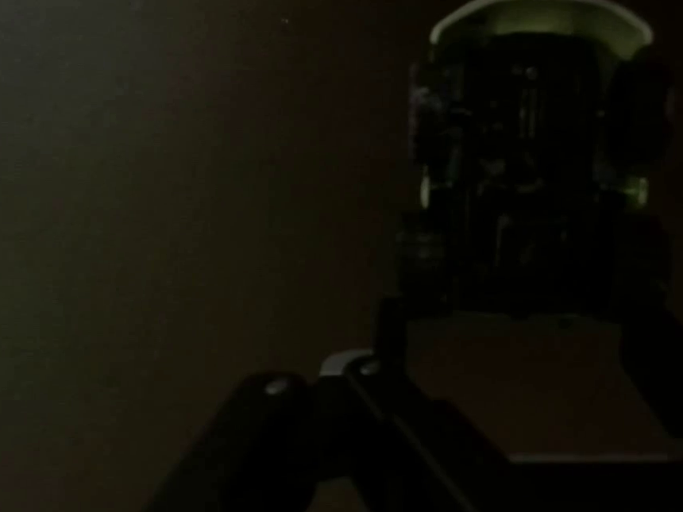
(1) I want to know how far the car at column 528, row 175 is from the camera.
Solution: 0.149 metres
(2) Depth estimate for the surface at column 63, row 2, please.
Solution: 0.182 metres
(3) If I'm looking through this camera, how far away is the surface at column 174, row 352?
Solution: 0.176 metres
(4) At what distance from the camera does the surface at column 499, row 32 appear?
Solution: 0.150 metres
